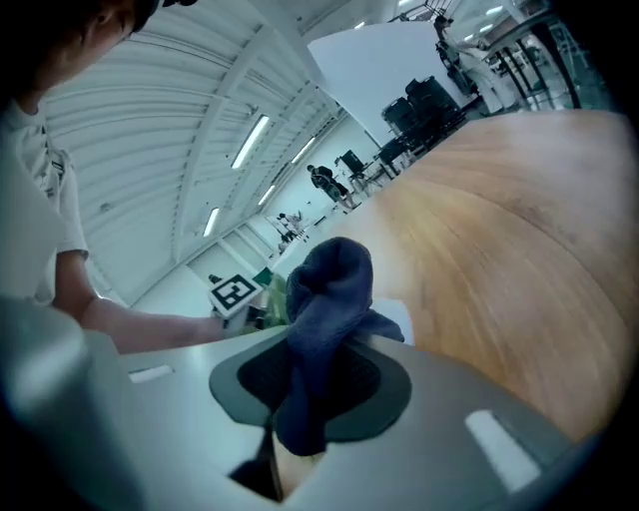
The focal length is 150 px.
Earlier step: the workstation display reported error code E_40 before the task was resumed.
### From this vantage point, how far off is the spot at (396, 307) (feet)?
Approximately 0.6 feet.

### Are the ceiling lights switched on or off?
The ceiling lights are switched on.

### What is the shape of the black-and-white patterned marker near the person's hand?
Roughly square

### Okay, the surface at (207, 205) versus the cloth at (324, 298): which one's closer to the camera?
I'd say the cloth at (324, 298).

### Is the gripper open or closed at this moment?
Closed on a dark blue item

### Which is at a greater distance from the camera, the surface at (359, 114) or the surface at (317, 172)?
the surface at (317, 172)

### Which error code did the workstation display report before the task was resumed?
The workstation display reported error code E_40.

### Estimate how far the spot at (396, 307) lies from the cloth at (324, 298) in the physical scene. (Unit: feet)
My estimate is 0.5 feet.

